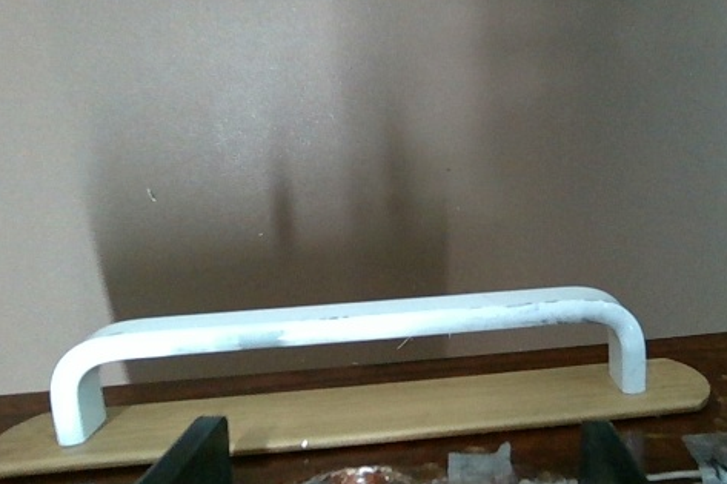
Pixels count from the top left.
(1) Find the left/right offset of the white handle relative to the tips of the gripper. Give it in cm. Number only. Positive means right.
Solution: -8.8
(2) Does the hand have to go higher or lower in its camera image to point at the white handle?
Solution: up
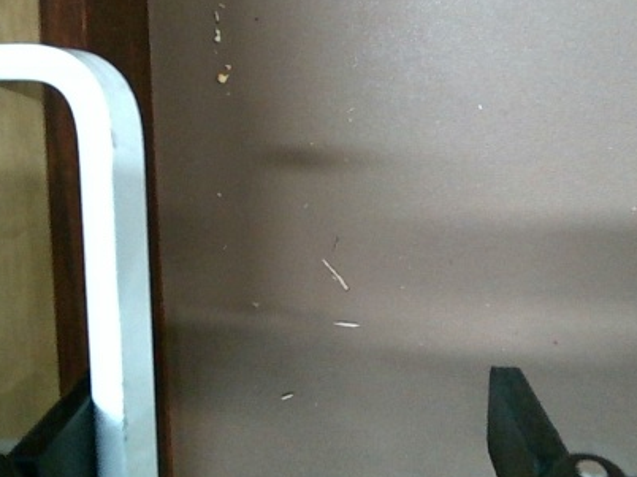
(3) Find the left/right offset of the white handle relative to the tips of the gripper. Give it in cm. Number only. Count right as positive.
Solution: -4.0
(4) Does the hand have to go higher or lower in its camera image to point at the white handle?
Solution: up
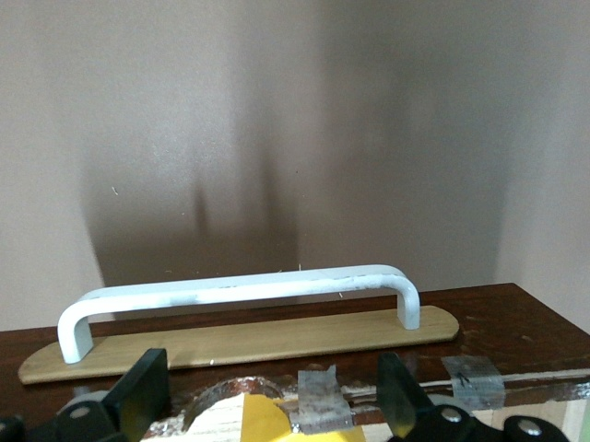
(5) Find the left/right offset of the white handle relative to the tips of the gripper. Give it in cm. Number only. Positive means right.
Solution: 0.4
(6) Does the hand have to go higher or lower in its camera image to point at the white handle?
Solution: up
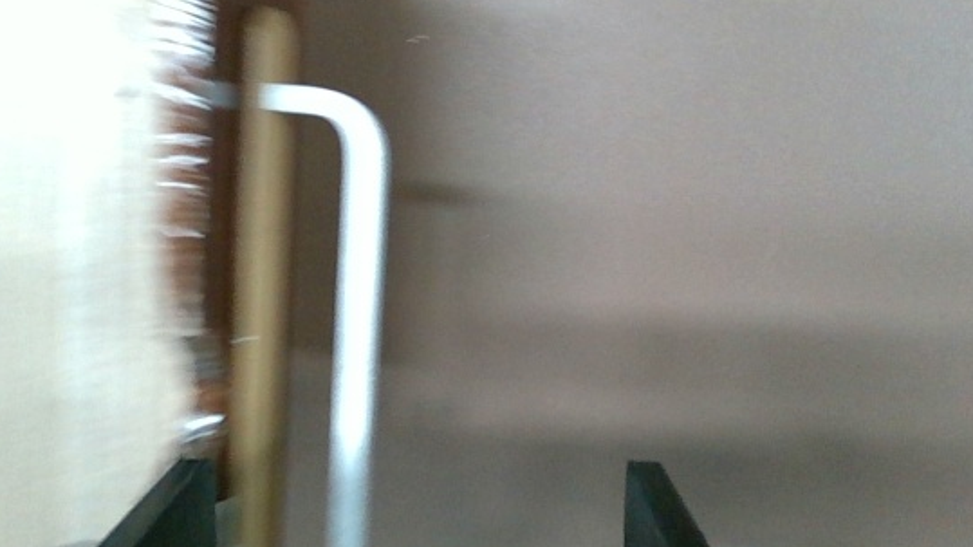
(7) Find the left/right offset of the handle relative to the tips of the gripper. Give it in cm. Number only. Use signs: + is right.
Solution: -1.9
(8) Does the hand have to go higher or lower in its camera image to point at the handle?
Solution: up
